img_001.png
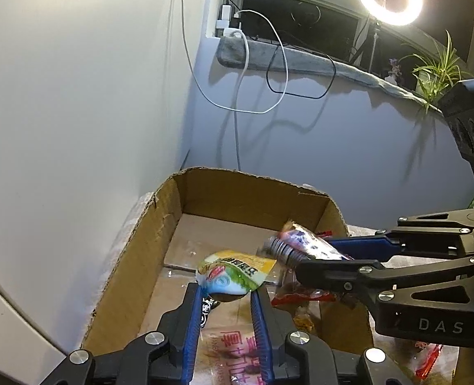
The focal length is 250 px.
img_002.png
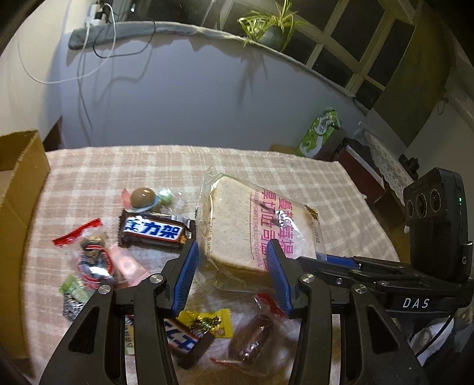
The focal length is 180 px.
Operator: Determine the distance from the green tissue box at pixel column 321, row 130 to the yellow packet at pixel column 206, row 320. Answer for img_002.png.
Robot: approximately 35.8 inches
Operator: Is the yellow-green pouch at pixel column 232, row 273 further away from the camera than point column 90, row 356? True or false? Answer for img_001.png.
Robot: true
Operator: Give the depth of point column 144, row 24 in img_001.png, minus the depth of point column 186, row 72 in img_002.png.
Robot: -10.6 inches
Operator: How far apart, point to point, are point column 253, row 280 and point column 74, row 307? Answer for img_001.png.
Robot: approximately 6.7 inches
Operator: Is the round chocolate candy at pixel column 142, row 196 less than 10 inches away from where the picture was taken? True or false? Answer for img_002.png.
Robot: true
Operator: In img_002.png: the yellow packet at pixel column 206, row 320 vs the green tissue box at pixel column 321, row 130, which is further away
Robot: the green tissue box
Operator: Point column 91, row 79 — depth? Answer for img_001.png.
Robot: approximately 6.3 inches
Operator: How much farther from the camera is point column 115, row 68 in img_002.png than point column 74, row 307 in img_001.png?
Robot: 8.4 inches
